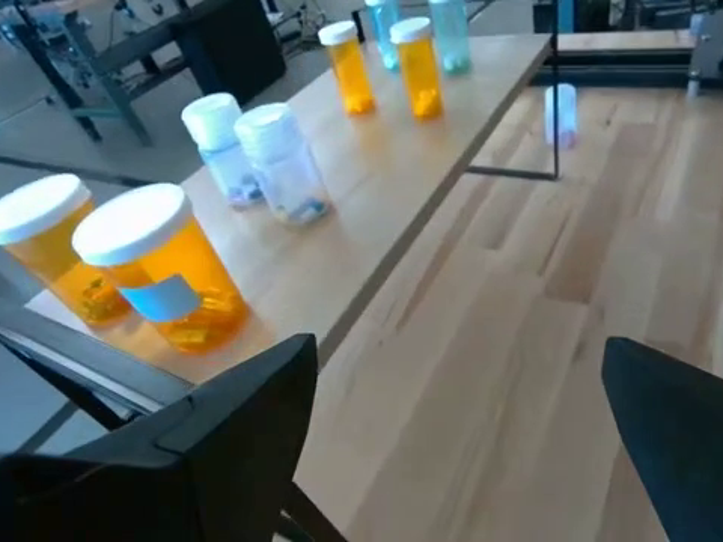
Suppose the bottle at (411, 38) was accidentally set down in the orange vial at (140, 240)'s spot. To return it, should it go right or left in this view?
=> right
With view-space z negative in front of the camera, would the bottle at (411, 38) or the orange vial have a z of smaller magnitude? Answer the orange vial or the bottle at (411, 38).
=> the orange vial
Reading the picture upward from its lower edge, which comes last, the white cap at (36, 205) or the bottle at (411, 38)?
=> the bottle
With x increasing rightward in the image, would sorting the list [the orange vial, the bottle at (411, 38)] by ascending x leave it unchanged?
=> yes
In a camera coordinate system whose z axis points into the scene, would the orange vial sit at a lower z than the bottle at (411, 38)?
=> yes
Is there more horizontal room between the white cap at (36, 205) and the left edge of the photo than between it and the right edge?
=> no
